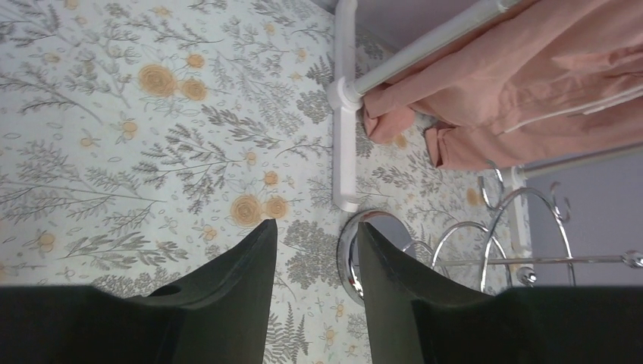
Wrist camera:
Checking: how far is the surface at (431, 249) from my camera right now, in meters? About 0.568 m.
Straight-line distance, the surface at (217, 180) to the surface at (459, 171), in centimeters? About 50.4 cm.
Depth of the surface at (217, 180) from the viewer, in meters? About 0.387 m.
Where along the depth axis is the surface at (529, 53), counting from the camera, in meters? About 0.342 m.
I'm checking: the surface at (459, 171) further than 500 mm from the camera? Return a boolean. True
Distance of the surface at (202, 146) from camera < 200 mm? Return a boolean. False
